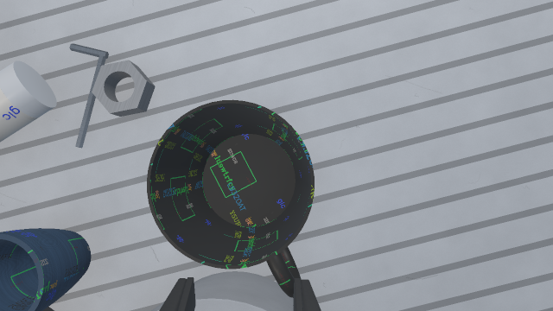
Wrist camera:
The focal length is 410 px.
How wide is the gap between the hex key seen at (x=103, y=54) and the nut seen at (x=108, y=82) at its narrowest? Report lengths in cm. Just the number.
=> 0.5
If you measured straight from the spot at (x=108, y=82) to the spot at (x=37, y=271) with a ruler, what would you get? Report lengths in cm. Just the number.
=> 14.9
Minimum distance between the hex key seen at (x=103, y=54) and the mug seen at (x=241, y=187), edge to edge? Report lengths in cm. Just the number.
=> 9.9
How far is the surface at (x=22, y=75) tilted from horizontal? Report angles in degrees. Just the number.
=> 90
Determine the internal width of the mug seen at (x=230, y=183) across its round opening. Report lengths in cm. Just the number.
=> 9.2
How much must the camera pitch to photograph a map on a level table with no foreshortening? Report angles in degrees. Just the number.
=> 3
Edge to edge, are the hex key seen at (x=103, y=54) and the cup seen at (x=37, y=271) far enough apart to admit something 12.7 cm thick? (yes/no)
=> no
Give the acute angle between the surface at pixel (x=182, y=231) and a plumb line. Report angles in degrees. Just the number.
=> 2
